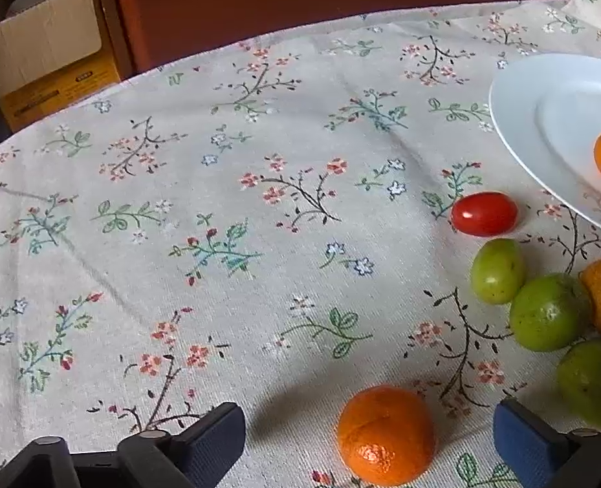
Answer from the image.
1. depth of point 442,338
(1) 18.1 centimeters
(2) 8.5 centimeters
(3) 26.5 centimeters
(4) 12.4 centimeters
1
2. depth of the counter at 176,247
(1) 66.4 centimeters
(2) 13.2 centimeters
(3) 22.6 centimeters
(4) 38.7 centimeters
3
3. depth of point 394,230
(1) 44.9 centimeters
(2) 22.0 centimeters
2
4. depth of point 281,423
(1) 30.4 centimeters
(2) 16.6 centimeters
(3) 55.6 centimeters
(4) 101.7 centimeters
2
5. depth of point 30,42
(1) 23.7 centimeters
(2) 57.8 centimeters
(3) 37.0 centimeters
3
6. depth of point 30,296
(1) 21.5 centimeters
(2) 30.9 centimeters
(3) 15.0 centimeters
1
